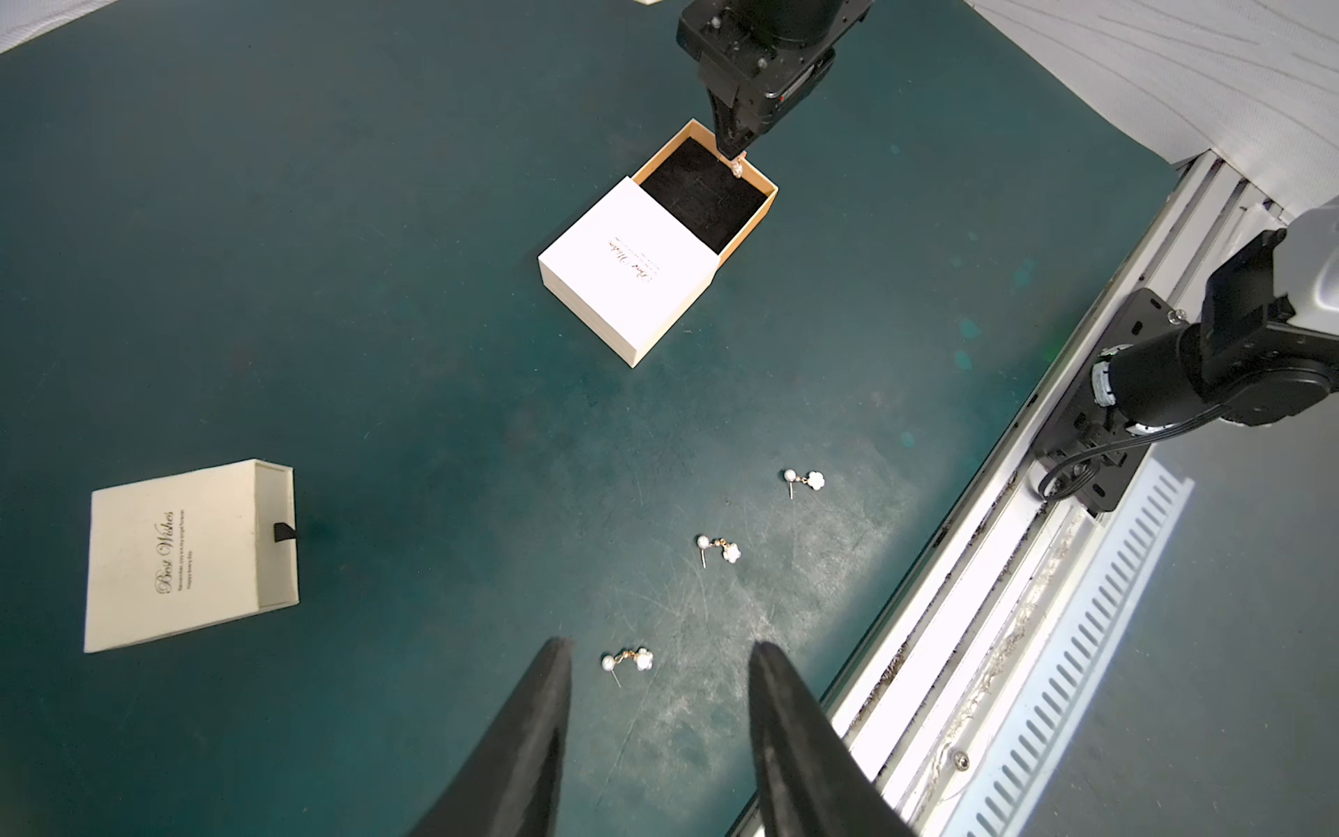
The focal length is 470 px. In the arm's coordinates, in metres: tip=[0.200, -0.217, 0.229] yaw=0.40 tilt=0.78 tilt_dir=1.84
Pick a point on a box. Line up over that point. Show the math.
Box: pixel (192, 559)
Going straight down, the gripper lands at: (618, 594)
Gap right in the picture ≈ -0.228 m
Gap up in the picture ≈ 0.020 m
Picture right, in the arm's axes = (cos(yaw), sin(yaw)) = (cos(0.40), sin(0.40)) = (0.921, 0.389)
Picture up, in the arm's axes = (-sin(yaw), cos(yaw)) = (-0.389, 0.921)
Move = gap right × picture right + gap up × picture up = -0.228 × (0.921, 0.389) + 0.020 × (-0.389, 0.921) = (-0.218, -0.070) m
Target = tip + move = (0.200, -0.217) + (-0.218, -0.070) = (-0.018, -0.287) m
Distance to move = √((-0.218)² + (-0.070)²) = 0.229 m
Already lined up (within 0.02 m)? 0.229 ≥ 0.02, so no
